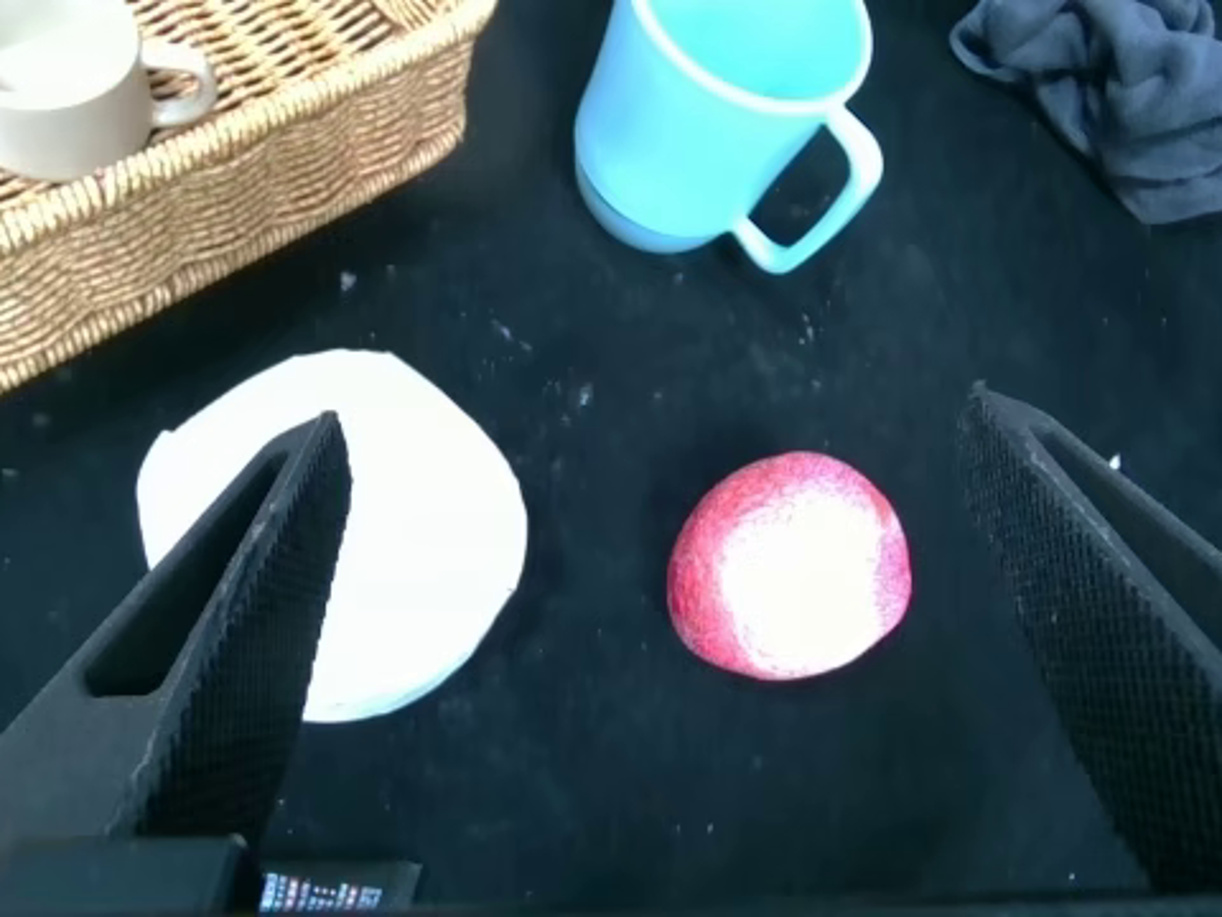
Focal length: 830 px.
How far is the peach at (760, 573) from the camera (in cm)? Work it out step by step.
Actual size ≈ 7.2 cm
Endpoints: (667, 597), (904, 538)
Apparent size = √((904 - 667)² + (597 - 538)²) = 244 px
Distance = focal length × actual size / apparent size = 830 × 7.2 / 244 = 24.5 cm
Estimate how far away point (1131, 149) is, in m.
0.374
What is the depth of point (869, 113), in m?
0.371
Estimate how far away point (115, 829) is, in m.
0.061
